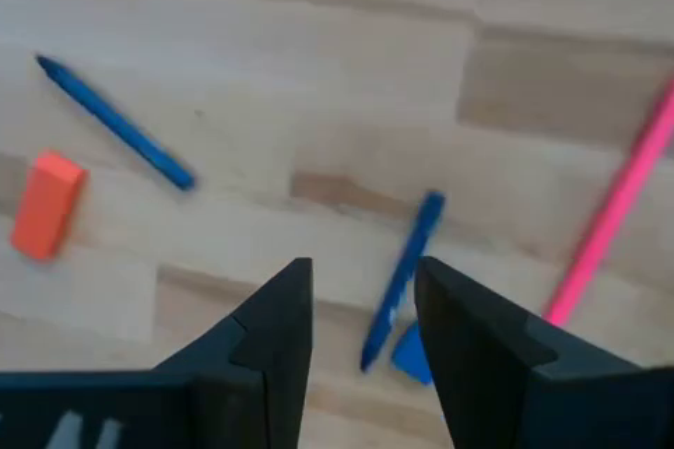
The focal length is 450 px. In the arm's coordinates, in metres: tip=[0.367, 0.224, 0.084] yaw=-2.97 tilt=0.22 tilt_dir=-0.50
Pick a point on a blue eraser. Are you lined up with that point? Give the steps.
Blue eraser: pixel (409, 357)
Going straight down, the gripper lands at: (387, 195)
Offset right in the image ≈ 0.013 m
Offset up in the image ≈ -0.072 m
Image right, in the arm's axes = (cos(yaw), sin(yaw)) = (cos(-2.97), sin(-2.97)) = (-0.985, -0.171)
Image up, in the arm's axes = (-sin(yaw), cos(yaw)) = (0.171, -0.985)
Move = offset right × image right + offset up × image up = 0.013 × (-0.985, -0.171) + (-0.072) × (0.171, -0.985) = (-0.025, 0.069) m
Target = tip + move = (0.367, 0.224) + (-0.025, 0.069) = (0.342, 0.293) m
Distance to move = √((-0.025)² + 0.069²) = 0.073 m
Lined up (within 0.02 m)? 0.073 ≥ 0.02, so no
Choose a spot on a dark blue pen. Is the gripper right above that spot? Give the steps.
Dark blue pen: pixel (58, 72)
Going straight down, the gripper lands at: (387, 195)
Offset right in the image ≈ -0.146 m
Offset up in the image ≈ 0.052 m
Image right, in the arm's axes = (cos(yaw), sin(yaw)) = (cos(-2.97), sin(-2.97)) = (-0.985, -0.171)
Image up, in the arm's axes = (-sin(yaw), cos(yaw)) = (0.171, -0.985)
Move = offset right × image right + offset up × image up = -0.146 × (-0.985, -0.171) + 0.052 × (0.171, -0.985) = (0.153, -0.026) m
Target = tip + move = (0.367, 0.224) + (0.153, -0.026) = (0.520, 0.198) m
Distance to move = √(0.153² + (-0.026)²) = 0.155 m
Lined up (within 0.02 m)? 0.155 ≥ 0.02, so no
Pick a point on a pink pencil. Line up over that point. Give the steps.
Pink pencil: pixel (655, 140)
Going straight down, the gripper lands at: (387, 195)
Offset right in the image ≈ 0.103 m
Offset up in the image ≈ 0.026 m
Image right, in the arm's axes = (cos(yaw), sin(yaw)) = (cos(-2.97), sin(-2.97)) = (-0.985, -0.171)
Image up, in the arm's axes = (-sin(yaw), cos(yaw)) = (0.171, -0.985)
Move = offset right × image right + offset up × image up = 0.103 × (-0.985, -0.171) + 0.026 × (0.171, -0.985) = (-0.097, -0.043) m
Target = tip + move = (0.367, 0.224) + (-0.097, -0.043) = (0.270, 0.181) m
Distance to move = √((-0.097)² + (-0.043)²) = 0.106 m
Already lined up (within 0.02 m)? 0.106 ≥ 0.02, so no
